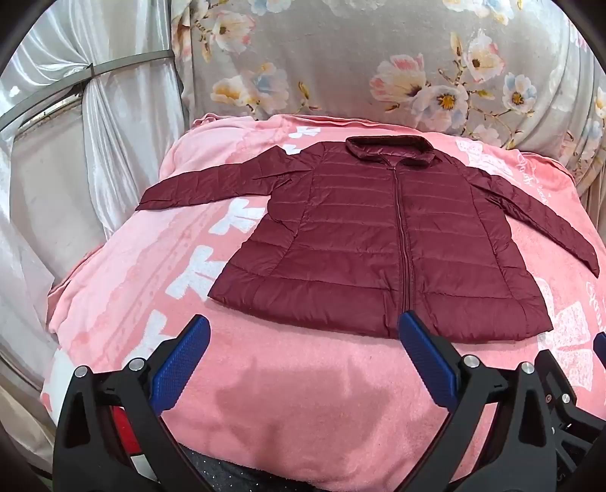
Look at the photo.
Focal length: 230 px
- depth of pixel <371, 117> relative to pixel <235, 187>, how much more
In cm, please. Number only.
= 14.0
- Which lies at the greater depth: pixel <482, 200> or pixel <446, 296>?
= pixel <482, 200>
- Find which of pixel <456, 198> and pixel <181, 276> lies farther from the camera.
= pixel <456, 198>
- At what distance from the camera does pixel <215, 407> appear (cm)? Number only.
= 20.3
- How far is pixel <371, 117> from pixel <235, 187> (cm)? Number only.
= 49.7
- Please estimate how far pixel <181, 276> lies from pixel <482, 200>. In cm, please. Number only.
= 61.5
